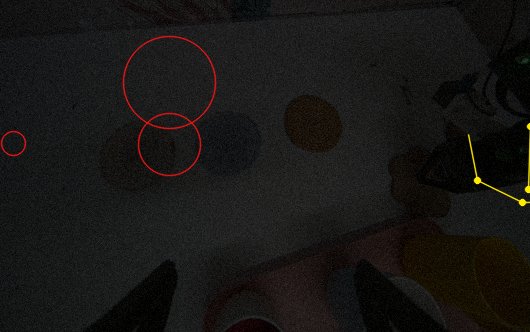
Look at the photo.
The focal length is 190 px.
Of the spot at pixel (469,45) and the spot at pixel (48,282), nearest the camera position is the spot at pixel (48,282).
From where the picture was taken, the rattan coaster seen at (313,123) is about 33.6 centimetres away.
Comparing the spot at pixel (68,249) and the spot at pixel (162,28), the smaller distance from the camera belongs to the spot at pixel (68,249).
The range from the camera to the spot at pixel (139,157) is 27.8 centimetres.
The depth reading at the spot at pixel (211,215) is 27.4 centimetres.
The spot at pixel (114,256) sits 24.4 centimetres from the camera.
